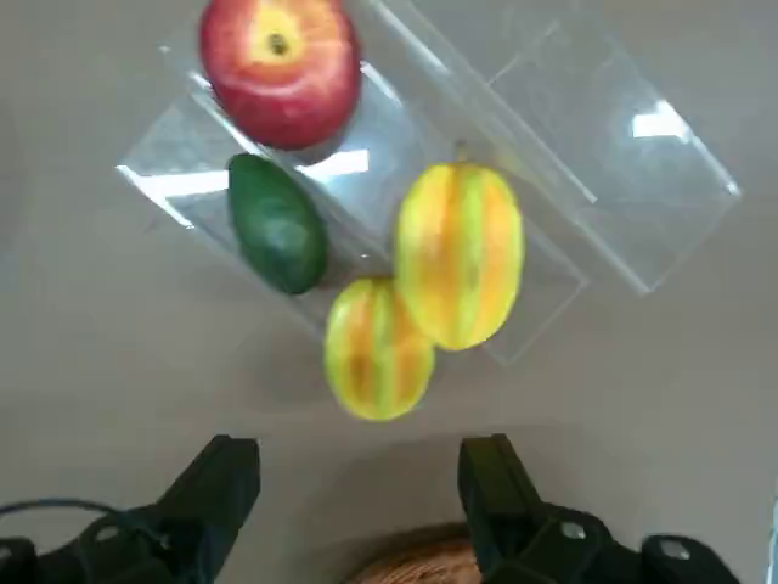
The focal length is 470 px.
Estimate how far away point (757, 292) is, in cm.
43.5
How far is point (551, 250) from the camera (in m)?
0.403
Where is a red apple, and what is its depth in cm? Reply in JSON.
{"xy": [280, 71], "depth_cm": 20.6}
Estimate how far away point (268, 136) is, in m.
0.224
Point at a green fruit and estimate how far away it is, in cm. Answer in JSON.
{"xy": [277, 223], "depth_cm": 29.1}
